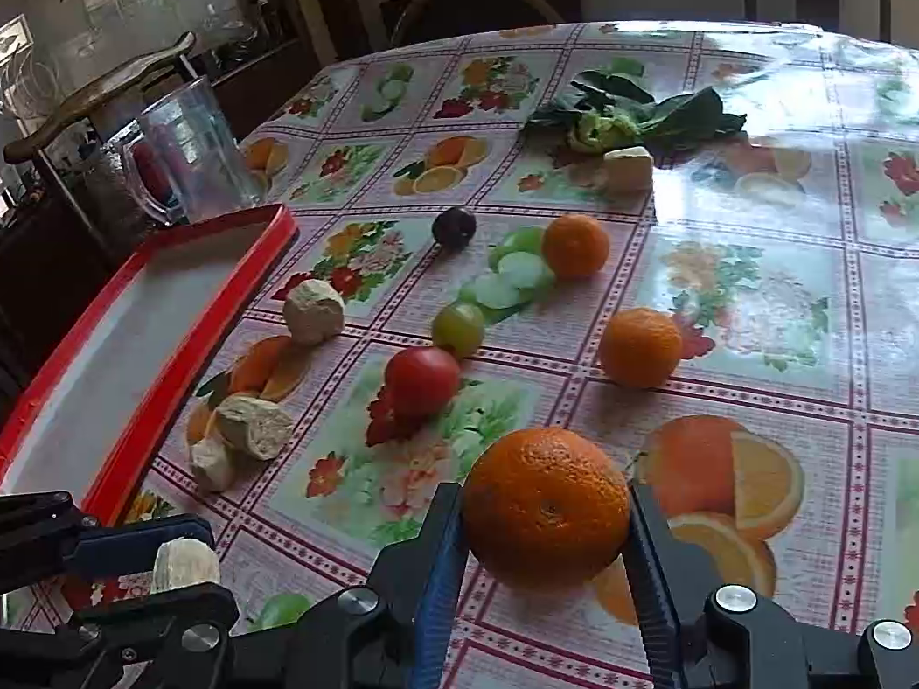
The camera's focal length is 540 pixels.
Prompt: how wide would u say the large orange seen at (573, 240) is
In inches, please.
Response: 1.4 in

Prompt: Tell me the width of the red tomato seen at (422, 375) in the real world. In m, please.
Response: 0.033 m

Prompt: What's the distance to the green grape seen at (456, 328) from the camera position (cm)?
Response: 25.0 cm

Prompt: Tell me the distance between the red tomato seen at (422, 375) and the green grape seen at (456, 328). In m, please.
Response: 0.035 m

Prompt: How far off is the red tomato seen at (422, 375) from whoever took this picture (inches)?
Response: 8.8 in

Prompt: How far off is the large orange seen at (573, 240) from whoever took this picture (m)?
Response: 0.270 m

